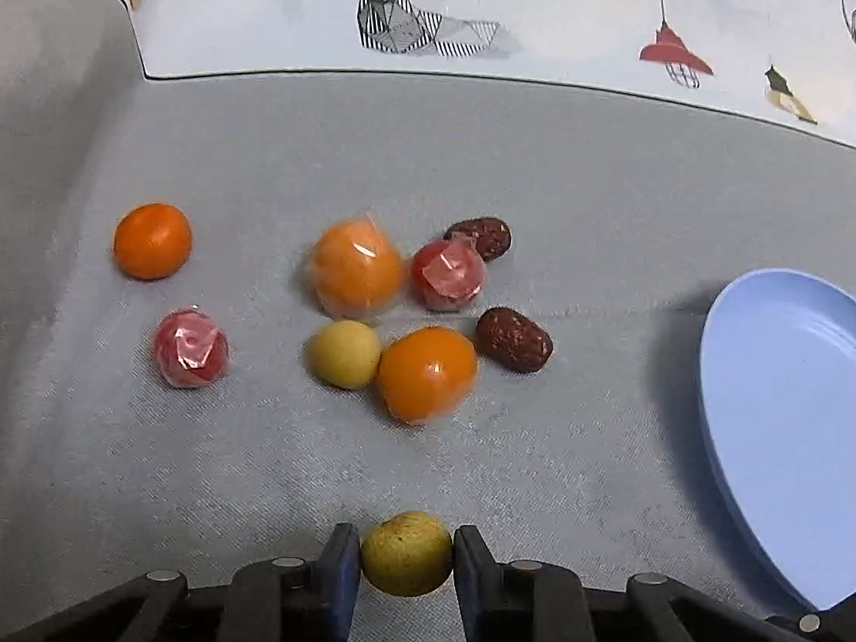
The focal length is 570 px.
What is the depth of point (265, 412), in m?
0.225
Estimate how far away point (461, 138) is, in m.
0.322
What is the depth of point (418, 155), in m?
0.310
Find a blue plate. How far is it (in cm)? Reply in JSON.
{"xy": [826, 432], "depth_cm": 24.7}
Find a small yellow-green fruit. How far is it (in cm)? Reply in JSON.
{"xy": [407, 553], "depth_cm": 13.5}
